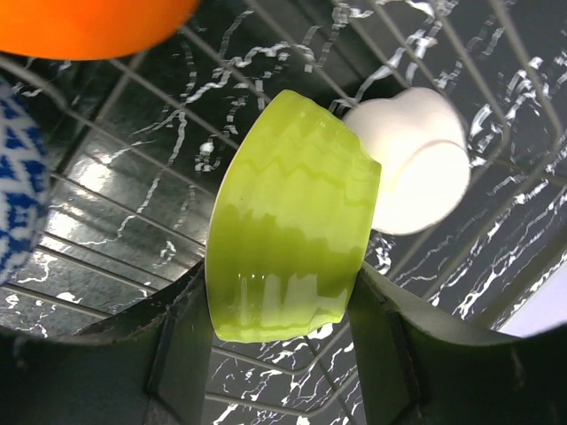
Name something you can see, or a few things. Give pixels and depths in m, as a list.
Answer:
- lime-green bowl (292,230): 0.107 m
- blue-and-white bowl (18,186): 0.115 m
- orange bowl (80,22): 0.089 m

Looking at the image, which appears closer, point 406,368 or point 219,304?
point 406,368

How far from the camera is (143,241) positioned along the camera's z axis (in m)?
0.22

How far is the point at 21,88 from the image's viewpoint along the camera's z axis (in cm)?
16.4

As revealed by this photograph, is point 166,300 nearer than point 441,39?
Yes

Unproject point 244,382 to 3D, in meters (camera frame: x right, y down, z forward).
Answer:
(-0.038, 0.150, 0.312)

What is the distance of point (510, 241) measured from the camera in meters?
0.37

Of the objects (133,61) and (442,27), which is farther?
(442,27)

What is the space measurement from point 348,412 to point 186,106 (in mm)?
377

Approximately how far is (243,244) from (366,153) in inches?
2.44

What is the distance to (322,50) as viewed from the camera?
0.21 meters

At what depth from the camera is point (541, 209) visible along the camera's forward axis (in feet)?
1.19

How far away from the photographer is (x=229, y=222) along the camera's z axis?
10.4cm

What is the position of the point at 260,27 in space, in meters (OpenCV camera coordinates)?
(-0.014, -0.104, 0.190)

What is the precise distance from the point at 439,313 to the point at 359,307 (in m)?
0.04

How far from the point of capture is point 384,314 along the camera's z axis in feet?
0.29

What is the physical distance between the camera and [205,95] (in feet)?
0.64

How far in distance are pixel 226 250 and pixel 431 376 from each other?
0.07 metres
